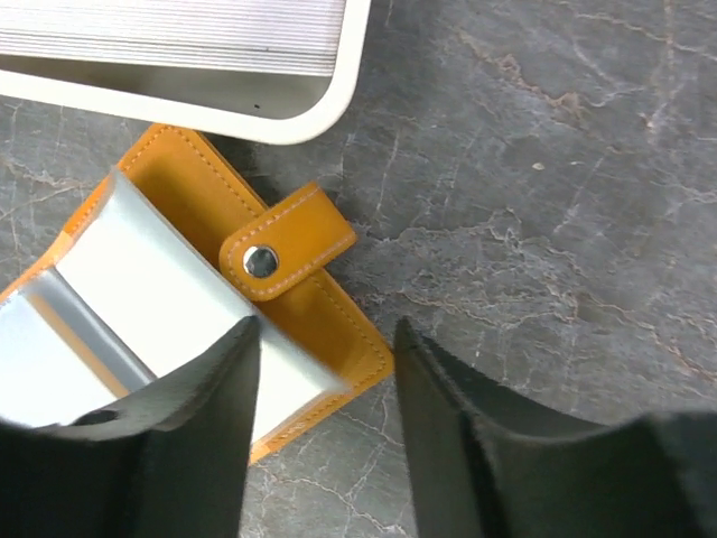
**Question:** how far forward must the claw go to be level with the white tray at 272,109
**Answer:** About 0.015 meters.

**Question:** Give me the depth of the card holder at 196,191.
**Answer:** About 0.144 meters.

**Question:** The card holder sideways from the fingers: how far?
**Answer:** Left: 0.038 meters.

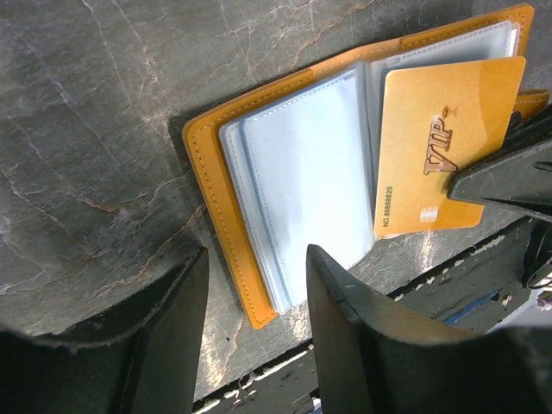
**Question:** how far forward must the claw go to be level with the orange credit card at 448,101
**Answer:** About 0.050 meters.

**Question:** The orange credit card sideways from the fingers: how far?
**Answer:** Right: 0.080 meters.

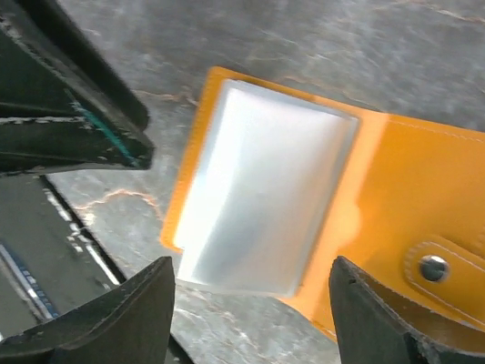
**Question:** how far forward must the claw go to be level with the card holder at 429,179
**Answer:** About 0.026 meters.

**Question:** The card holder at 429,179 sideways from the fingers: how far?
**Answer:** Right: 0.069 meters.

